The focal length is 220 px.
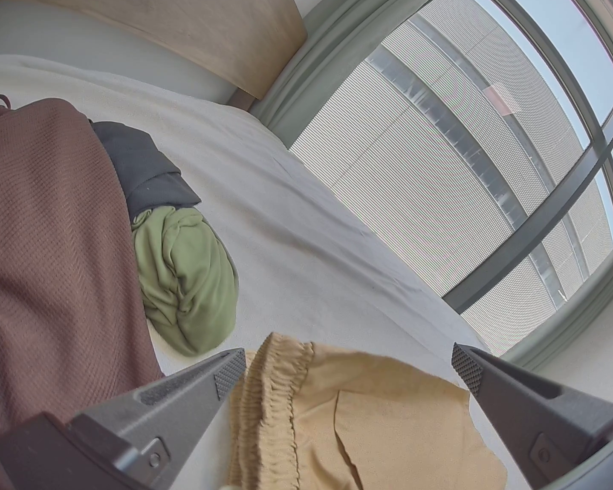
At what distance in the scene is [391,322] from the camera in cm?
41.5

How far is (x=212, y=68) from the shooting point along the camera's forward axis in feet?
1.915

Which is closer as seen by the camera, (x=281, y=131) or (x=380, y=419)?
(x=380, y=419)

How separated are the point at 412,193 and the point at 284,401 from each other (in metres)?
1.166

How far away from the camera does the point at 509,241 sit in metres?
1.022

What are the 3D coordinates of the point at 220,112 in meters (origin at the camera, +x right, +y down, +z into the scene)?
(-0.289, -0.420, 0.636)

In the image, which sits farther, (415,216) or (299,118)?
(415,216)

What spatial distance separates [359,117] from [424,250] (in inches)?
32.63

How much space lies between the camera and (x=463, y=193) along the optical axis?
100.7 centimetres

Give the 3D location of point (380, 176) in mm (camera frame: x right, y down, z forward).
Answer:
(381, -360, 1075)

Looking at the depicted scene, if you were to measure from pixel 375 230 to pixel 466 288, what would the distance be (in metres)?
0.708

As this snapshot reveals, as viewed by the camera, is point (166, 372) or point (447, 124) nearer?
point (166, 372)

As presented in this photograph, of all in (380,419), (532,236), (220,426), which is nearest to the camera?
(220,426)

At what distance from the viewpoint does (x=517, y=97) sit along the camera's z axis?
0.706m

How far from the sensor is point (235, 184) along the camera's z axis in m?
0.385

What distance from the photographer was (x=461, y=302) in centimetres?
112.5

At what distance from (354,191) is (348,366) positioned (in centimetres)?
106.4

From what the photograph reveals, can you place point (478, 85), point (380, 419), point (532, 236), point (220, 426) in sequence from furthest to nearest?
point (532, 236), point (478, 85), point (380, 419), point (220, 426)

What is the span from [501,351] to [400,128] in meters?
1.745

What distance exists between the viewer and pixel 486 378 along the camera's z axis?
5.4cm

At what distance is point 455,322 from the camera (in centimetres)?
87.6

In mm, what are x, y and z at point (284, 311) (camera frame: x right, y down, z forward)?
(-27, 79, 258)
